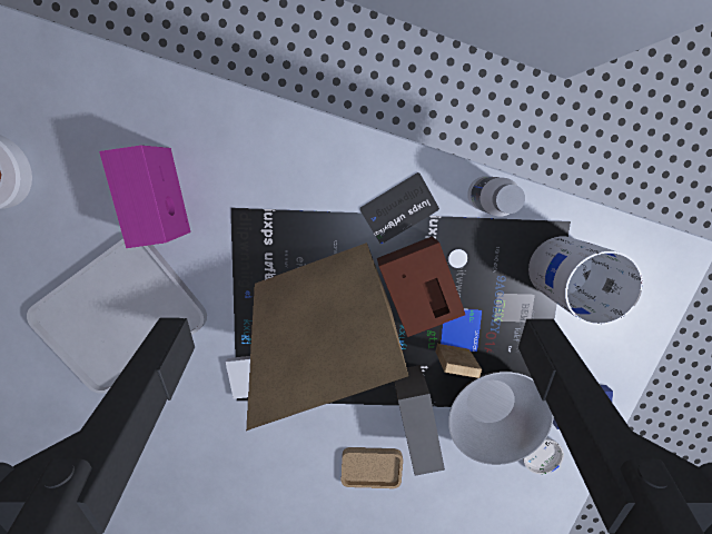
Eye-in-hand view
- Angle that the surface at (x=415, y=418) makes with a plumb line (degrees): 90
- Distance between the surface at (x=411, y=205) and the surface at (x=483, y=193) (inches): 3.7
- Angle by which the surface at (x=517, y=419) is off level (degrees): 44
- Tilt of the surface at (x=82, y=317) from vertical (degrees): 90
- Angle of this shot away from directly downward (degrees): 14
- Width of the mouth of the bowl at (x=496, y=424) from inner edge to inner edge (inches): 5.2
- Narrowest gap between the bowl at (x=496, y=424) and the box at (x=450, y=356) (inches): 0.3
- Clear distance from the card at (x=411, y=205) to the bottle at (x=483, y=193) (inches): 1.5
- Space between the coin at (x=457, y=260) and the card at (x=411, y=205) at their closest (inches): 2.1
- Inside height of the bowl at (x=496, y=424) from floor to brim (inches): 1.7
